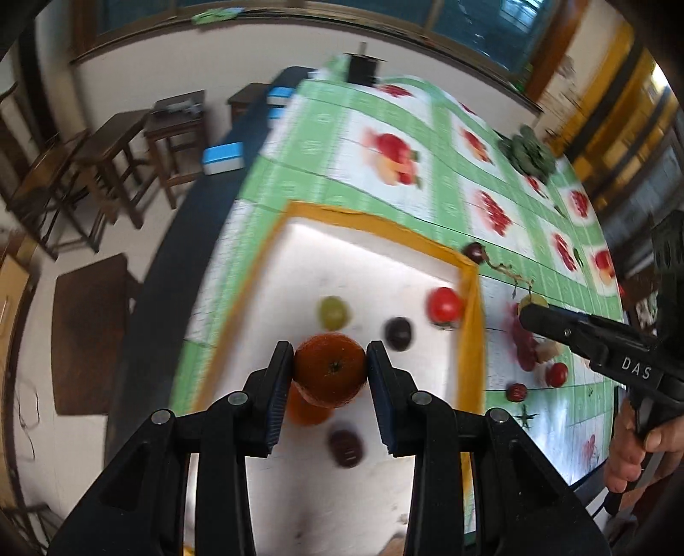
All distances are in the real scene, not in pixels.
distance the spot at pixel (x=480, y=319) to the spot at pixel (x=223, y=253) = 0.22 m.
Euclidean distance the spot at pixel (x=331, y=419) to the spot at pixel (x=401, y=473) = 0.08 m.
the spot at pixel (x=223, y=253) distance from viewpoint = 0.20 m.
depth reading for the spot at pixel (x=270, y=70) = 0.94 m.
